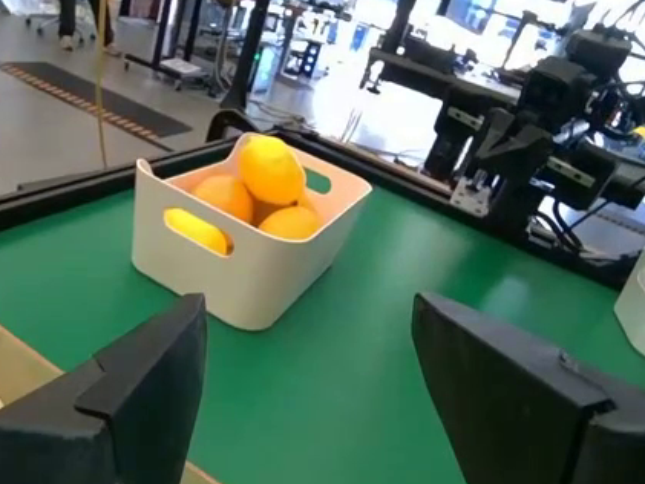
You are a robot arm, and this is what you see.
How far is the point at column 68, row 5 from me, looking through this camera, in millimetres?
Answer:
3916
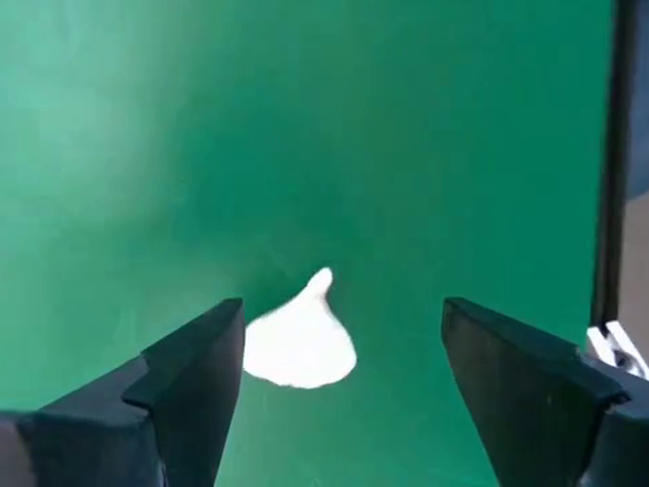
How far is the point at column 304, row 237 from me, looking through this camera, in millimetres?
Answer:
148
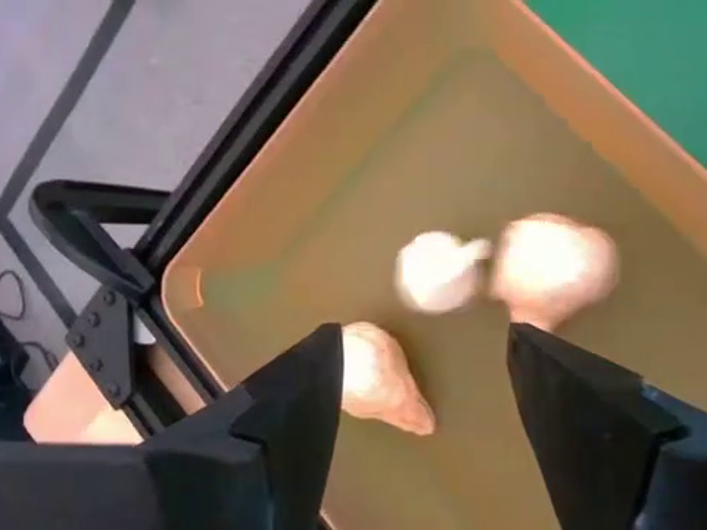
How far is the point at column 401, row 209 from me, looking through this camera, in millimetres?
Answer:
234
